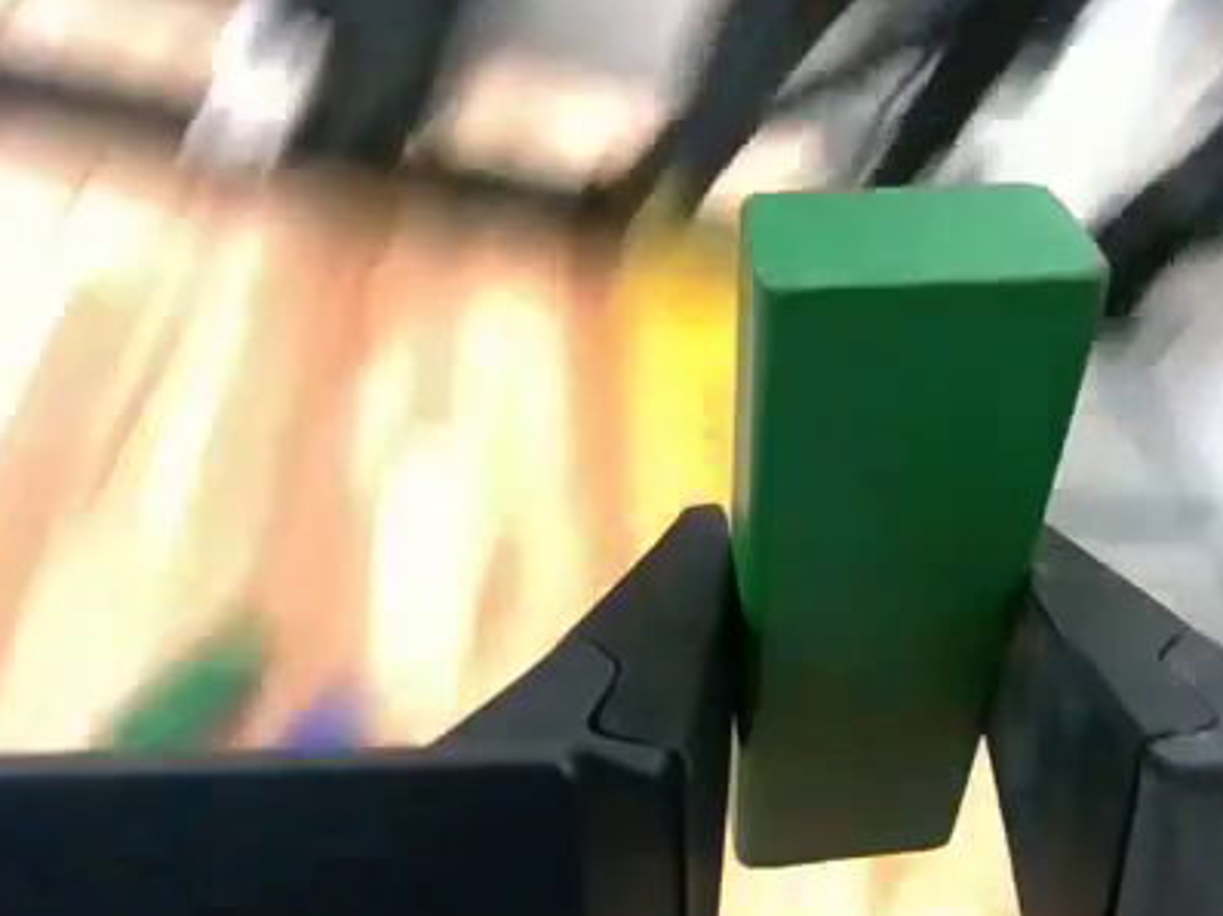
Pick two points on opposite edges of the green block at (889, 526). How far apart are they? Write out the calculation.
Real size: about 2.4 cm
Endpoints: (737, 522), (1041, 531)
Size in pixels = sqrt((1041 - 737)^2 + (531 - 522)^2) = 304 px
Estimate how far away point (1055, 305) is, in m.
0.068
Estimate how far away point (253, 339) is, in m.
0.516
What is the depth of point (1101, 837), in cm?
6.6
